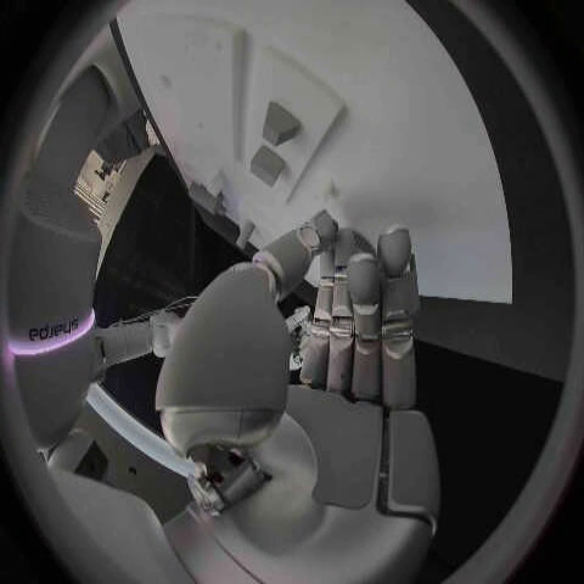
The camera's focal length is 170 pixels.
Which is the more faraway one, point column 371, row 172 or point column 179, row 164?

Point column 179, row 164.

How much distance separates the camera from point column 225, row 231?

Roughly 53.1 cm.

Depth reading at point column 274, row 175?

Roughly 10.8 cm.

